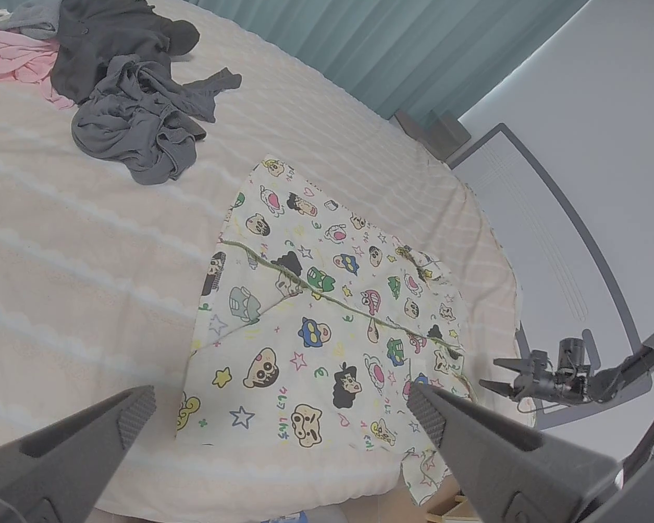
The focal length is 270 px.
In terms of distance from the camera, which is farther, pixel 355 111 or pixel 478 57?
pixel 478 57

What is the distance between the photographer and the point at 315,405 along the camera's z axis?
0.308m

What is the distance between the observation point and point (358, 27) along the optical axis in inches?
45.17

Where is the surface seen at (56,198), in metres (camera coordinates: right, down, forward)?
(-0.306, -0.074, 0.207)

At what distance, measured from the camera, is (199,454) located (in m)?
0.204

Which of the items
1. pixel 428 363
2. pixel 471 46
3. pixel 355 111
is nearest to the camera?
pixel 428 363

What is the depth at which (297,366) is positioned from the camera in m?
0.318

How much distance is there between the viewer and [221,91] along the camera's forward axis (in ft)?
1.704

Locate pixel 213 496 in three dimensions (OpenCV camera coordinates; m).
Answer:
(-0.100, 0.232, 0.195)

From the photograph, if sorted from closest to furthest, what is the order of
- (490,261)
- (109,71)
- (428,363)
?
(109,71) < (428,363) < (490,261)

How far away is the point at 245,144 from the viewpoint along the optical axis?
47.3 centimetres

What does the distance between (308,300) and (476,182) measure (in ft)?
4.732

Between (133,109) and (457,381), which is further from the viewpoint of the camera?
(457,381)

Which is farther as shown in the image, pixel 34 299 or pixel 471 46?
pixel 471 46

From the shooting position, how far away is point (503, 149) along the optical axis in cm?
132.0

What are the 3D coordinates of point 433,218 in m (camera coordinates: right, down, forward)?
(0.361, -0.143, 0.890)

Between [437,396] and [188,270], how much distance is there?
0.289 meters

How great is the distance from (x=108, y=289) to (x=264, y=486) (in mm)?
266

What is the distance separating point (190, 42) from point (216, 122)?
254 millimetres

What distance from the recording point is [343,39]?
3.921 feet

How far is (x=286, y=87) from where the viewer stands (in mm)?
758

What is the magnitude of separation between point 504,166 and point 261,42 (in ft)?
4.373

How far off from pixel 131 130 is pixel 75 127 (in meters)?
0.076
